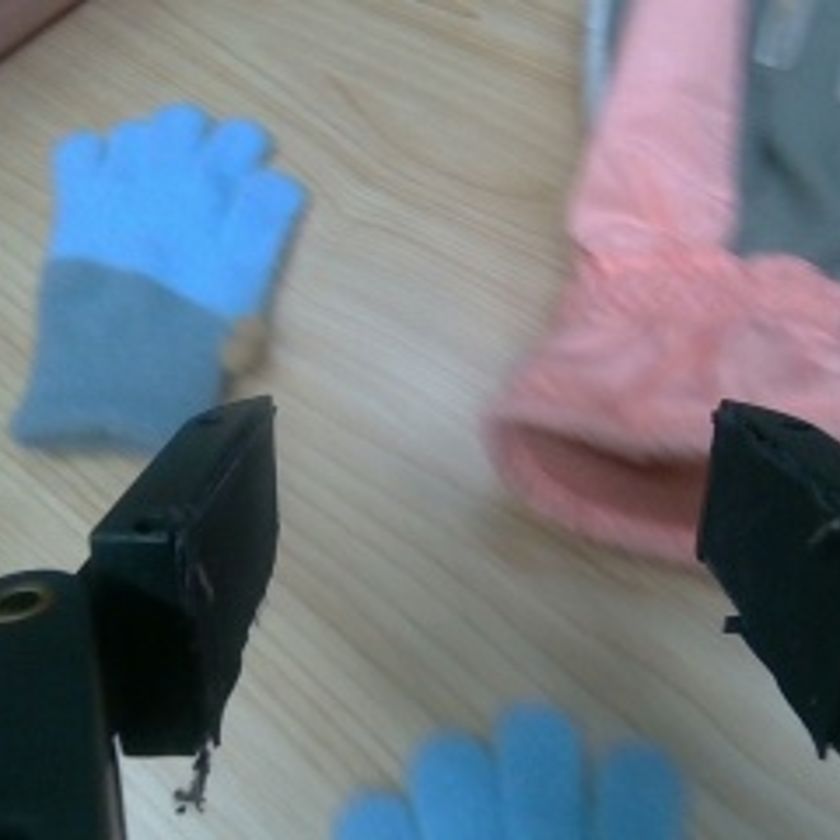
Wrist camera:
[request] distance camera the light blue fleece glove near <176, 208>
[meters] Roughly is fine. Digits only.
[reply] 0.24
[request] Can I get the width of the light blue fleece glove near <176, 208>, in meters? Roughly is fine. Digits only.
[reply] 0.07
